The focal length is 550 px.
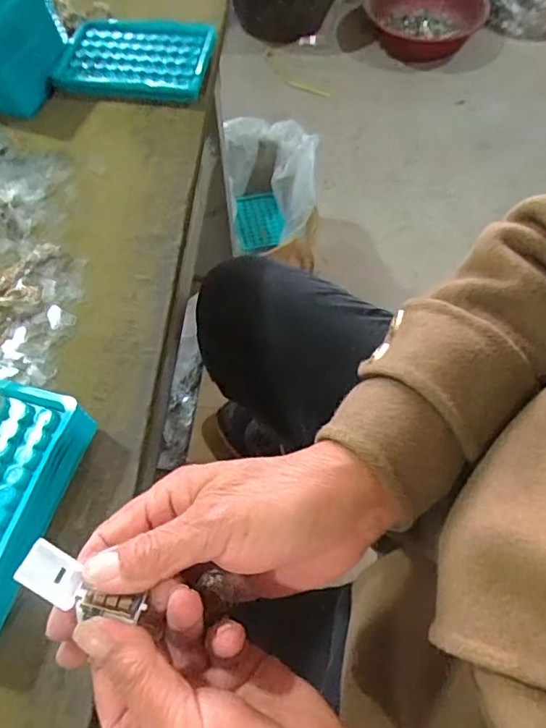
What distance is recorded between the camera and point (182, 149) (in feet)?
1.490

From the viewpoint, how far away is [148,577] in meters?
0.227

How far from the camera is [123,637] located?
219 millimetres

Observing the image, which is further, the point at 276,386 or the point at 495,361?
the point at 276,386

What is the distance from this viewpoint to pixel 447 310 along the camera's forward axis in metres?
0.281

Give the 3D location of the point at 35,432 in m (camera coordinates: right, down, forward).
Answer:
(-0.134, 0.038, 0.307)

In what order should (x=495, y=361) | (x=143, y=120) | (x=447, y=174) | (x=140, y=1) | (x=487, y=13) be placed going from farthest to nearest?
(x=487, y=13)
(x=447, y=174)
(x=140, y=1)
(x=143, y=120)
(x=495, y=361)

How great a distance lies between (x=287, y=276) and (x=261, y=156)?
660mm

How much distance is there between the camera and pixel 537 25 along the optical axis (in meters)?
1.614

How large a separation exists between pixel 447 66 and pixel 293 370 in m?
1.528

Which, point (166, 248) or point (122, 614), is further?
point (166, 248)

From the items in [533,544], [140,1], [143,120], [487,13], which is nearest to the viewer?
[533,544]

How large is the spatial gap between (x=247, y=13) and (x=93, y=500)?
5.476 feet

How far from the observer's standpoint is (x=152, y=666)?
21.7cm

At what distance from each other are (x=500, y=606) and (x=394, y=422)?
0.083 meters

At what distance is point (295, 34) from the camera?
5.396 feet

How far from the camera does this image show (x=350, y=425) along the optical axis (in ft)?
0.821

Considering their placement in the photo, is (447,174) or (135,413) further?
(447,174)

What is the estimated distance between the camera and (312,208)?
968 millimetres

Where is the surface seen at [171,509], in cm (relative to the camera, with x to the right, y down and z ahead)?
(-4.6, 6.6, 24.8)

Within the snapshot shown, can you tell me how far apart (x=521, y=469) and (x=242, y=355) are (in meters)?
0.300

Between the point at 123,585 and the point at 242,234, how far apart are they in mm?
880

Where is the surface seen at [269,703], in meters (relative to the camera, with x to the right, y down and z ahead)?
(-0.001, 0.147, 0.237)
